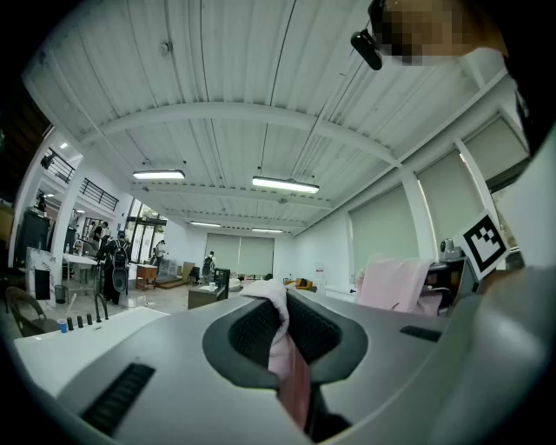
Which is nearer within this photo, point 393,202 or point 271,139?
point 271,139

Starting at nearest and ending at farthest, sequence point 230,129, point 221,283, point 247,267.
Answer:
point 230,129 < point 221,283 < point 247,267

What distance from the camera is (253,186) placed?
2.902 meters

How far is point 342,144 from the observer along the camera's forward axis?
5.559 feet

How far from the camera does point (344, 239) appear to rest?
3.142 meters

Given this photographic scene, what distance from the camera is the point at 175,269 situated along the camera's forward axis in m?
4.716

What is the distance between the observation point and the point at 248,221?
479.8cm

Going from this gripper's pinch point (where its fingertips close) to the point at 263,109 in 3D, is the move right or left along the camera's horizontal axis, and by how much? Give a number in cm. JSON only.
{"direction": "left", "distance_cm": 20.4}

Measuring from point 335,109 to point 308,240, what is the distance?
4341 millimetres

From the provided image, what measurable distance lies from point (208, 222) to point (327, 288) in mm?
4622

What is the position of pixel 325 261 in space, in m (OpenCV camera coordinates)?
(1.343, 1.124, 3.818)

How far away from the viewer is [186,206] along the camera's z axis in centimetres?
403.1

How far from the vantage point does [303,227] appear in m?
5.057

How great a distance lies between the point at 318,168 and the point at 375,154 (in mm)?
991

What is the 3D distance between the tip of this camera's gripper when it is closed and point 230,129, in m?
2.091

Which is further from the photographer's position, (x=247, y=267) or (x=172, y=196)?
(x=247, y=267)

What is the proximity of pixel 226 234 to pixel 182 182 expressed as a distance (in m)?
3.046

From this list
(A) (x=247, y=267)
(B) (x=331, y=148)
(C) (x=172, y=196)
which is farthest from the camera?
(A) (x=247, y=267)

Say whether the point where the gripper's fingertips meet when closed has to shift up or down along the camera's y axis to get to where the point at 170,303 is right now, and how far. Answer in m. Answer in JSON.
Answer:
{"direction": "down", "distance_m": 2.016}

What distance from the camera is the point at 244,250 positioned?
5406 millimetres

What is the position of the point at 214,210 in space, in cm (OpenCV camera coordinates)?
(-238.6, -48.3, 438.1)

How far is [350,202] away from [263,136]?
8.251 feet

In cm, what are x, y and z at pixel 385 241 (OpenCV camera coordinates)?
(197.9, 32.1, 211.7)

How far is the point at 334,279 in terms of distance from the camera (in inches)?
129.21

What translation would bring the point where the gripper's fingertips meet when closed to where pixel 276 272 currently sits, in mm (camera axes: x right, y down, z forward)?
(-195, 1964, 5203)

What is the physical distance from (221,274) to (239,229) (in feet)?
8.564
